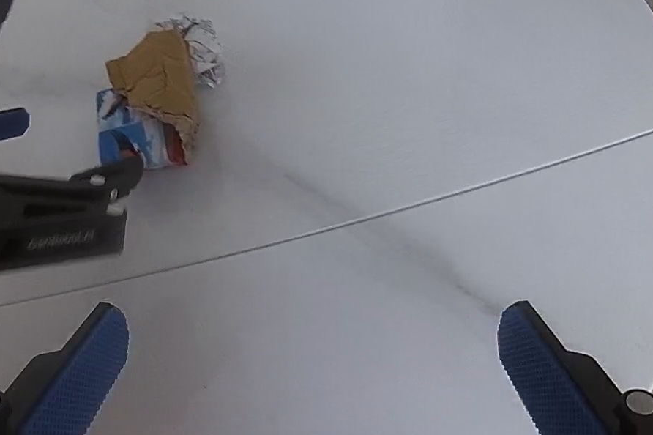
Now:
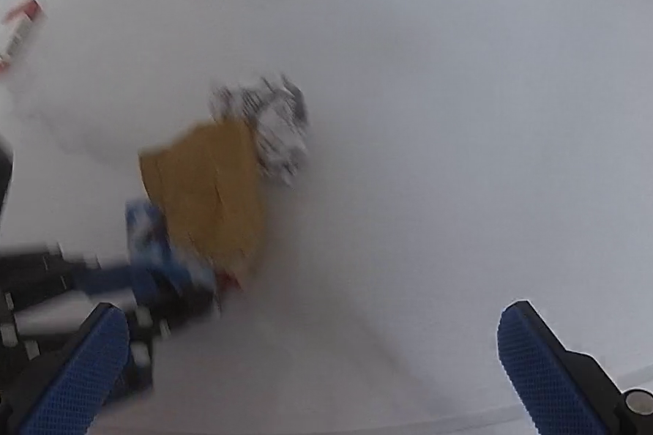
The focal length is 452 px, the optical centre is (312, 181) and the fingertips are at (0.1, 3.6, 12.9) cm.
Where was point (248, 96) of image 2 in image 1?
[178, 25]
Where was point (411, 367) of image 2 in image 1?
[329, 193]
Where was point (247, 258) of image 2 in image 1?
[189, 122]
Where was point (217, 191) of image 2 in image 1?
[165, 72]
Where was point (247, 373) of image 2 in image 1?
[194, 217]
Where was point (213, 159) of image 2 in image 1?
[161, 53]
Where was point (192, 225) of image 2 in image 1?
[147, 95]
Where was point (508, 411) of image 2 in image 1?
[408, 212]
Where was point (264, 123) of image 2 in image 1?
[193, 38]
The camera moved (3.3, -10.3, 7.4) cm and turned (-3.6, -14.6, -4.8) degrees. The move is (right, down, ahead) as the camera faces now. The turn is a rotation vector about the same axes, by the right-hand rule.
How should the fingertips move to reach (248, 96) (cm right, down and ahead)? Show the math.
Match in image 1: (178, 25)
Lens distortion: too large to triangulate
Estimated depth ≈ 27.0 cm
Right of the camera = (x - centre x) × depth / focal length = (248 - 312) × 27.0 / 452 = -3.8 cm
Down from the camera = (y - centre y) × depth / focal length = (96 - 181) × 27.0 / 452 = -5.1 cm
Offset = (right, down, depth) - fingertips = (-3.8, -5.1, 27.0) - (0.1, 3.6, 12.9) = (-3.9, -8.7, 14.1) cm
Is that point where the fingertips would close? no
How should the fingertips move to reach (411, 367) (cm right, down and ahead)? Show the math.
Match in image 1: (329, 193)
Lens distortion: too large to triangulate
Estimated depth ≈ 21.0 cm
Right of the camera ≈ 5.0 cm
Down from the camera ≈ 9.4 cm
Offset = (right, down, depth) - fingertips = (5.0, 9.4, 21.0) - (0.1, 3.6, 12.9) = (4.9, 5.8, 8.1) cm
Is that point where the fingertips would close? no
